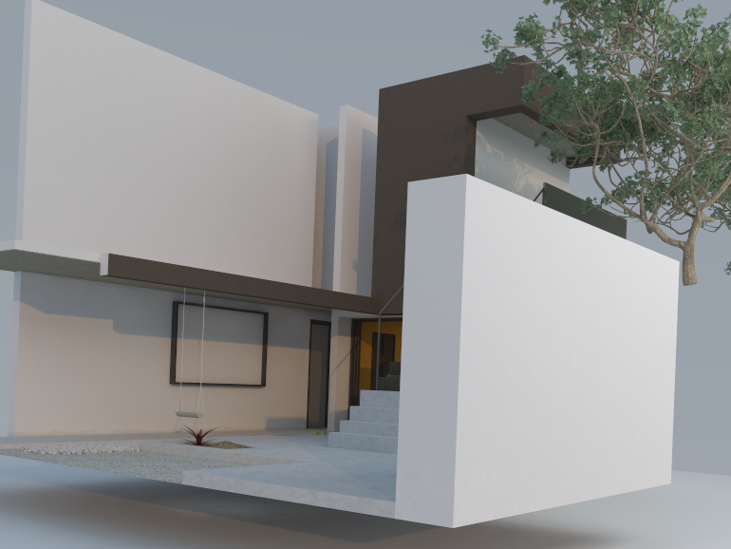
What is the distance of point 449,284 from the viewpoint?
5662 millimetres

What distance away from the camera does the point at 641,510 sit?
10938 mm

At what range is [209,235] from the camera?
1381cm

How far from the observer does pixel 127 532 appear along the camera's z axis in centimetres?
818

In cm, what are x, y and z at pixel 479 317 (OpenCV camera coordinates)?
(79, 30, 575)

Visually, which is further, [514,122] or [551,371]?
[514,122]

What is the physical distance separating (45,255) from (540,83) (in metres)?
6.70

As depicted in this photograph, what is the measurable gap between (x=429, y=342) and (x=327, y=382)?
10330 millimetres

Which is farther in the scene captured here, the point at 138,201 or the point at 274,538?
the point at 138,201

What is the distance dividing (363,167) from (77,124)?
5.30 meters

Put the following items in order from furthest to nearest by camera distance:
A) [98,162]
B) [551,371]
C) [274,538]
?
[98,162], [274,538], [551,371]

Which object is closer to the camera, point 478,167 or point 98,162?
point 98,162

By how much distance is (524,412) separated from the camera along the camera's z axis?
6193 mm

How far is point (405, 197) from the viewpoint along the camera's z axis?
13867 mm

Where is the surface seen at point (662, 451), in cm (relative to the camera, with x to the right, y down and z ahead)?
(307, 181, 842)

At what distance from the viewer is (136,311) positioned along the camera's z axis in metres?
12.6

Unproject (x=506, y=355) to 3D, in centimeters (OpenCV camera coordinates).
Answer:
(102, 58, 602)

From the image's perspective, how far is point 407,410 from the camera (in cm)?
575

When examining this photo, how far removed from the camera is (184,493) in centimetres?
1110

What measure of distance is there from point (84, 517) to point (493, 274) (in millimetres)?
5667

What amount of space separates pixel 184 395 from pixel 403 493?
815 cm

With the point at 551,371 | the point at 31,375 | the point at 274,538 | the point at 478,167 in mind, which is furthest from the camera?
the point at 478,167

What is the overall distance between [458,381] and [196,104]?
9.51m
